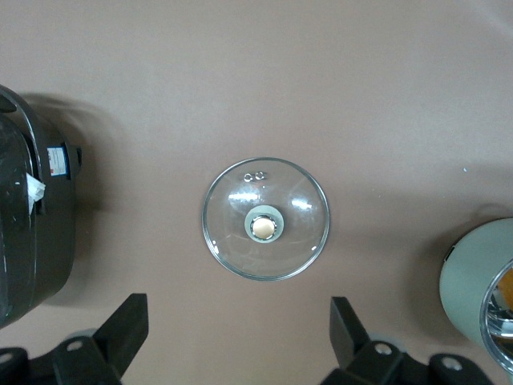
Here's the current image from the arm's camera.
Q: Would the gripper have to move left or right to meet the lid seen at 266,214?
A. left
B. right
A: B
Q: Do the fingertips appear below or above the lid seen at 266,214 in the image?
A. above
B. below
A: B
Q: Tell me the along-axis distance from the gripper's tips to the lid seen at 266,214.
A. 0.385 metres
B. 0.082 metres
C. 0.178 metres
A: A
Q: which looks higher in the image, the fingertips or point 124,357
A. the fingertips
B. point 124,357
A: A
